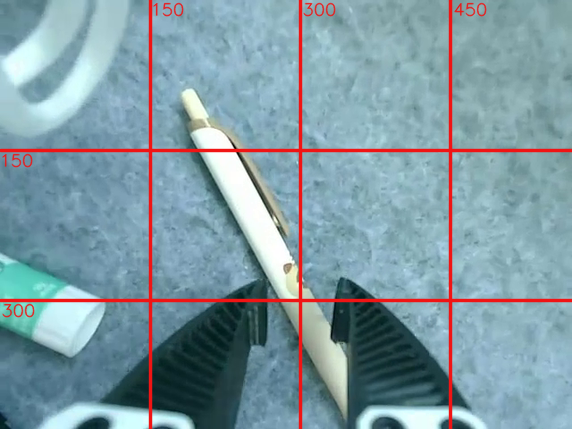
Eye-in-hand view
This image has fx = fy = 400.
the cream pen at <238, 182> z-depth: 134 mm.
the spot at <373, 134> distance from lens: 144 mm.
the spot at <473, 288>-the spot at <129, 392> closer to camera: The spot at <129, 392>.
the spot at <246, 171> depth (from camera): 136 mm.
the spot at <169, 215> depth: 142 mm.
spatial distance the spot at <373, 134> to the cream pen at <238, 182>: 51 mm.
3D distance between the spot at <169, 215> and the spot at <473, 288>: 112 mm.
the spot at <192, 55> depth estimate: 141 mm.
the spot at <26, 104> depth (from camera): 139 mm.
